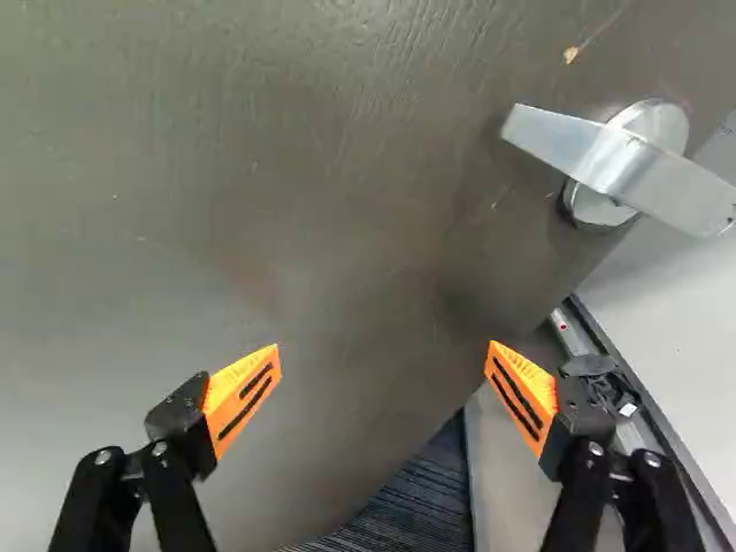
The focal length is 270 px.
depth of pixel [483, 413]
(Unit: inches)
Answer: 45.0 in, roughly.
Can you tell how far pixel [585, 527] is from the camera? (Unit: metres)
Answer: 0.079 m or so.
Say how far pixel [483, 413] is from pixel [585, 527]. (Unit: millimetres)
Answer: The distance is about 1219 mm.
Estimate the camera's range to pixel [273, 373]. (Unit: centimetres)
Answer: Close to 17.4 cm.
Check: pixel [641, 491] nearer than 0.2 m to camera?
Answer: Yes
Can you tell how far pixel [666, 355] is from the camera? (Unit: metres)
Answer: 0.495 m or so.
